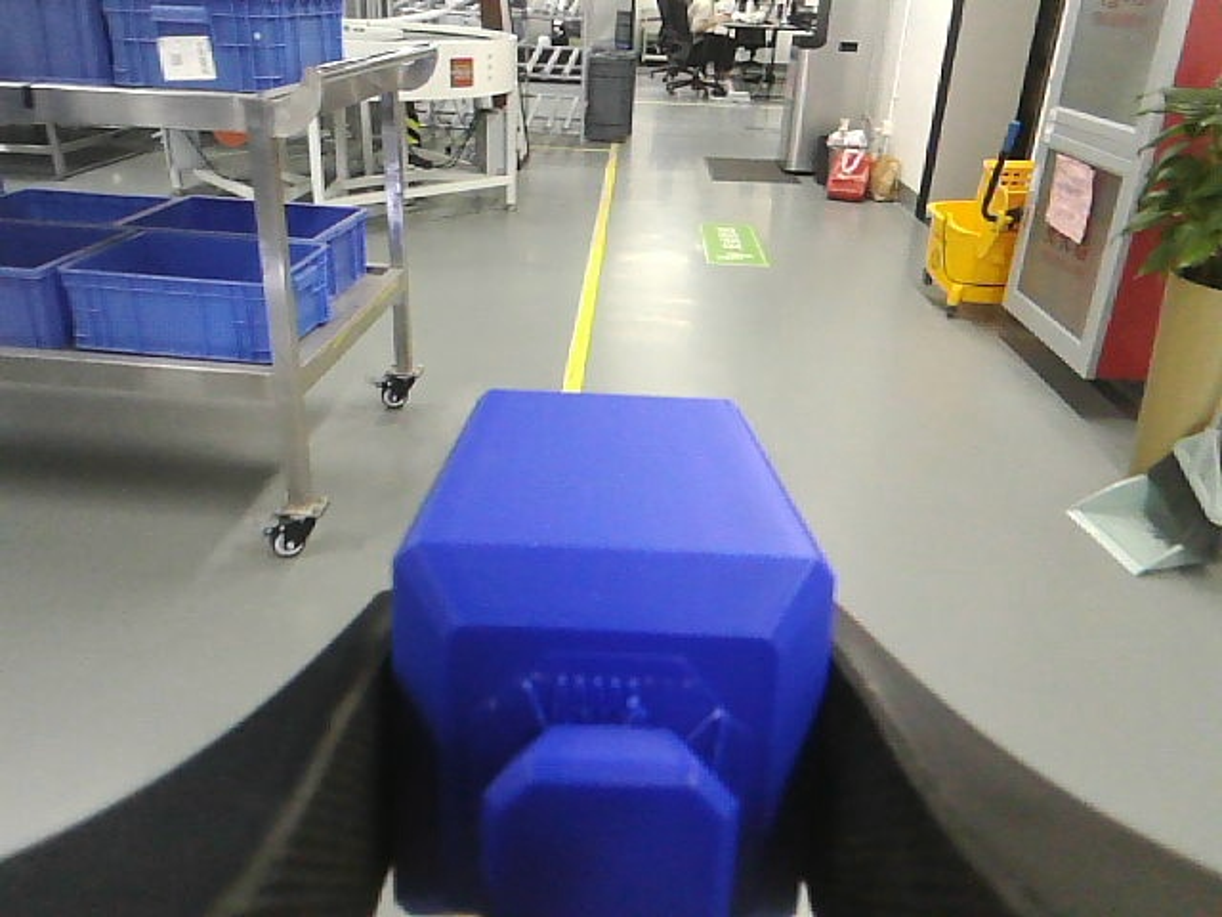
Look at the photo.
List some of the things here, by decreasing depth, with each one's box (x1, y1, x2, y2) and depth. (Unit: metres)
blue plastic crate: [0, 189, 168, 225]; 2.231 m
blue plastic crate: [130, 197, 367, 296]; 2.171 m
potted plant: [1127, 80, 1222, 472]; 2.129 m
blue plastic crate: [0, 222, 118, 350]; 1.799 m
blue plastic crate: [61, 233, 328, 363]; 1.789 m
blue plastic crate: [0, 0, 113, 84]; 1.719 m
blue plastic crate: [103, 0, 344, 92]; 1.714 m
metal cart: [0, 42, 435, 558]; 1.566 m

